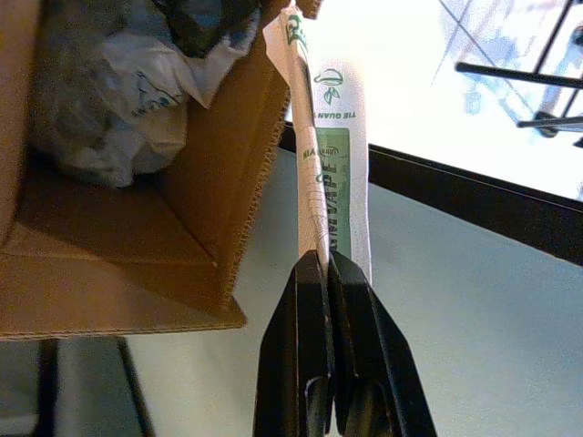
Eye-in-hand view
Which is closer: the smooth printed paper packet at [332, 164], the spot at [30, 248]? Of the smooth printed paper packet at [332, 164] and the spot at [30, 248], nearest the camera position is the smooth printed paper packet at [332, 164].
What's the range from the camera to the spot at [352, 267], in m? Measured from the camera, the spot at [352, 267] is 0.091 m away.
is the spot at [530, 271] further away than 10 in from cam nope
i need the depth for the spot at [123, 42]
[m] From the lens, the spot at [123, 42] is about 0.374 m away.
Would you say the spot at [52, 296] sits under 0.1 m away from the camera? nope
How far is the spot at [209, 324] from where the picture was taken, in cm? From the lens, the spot at [209, 324] is about 27.3 cm away.
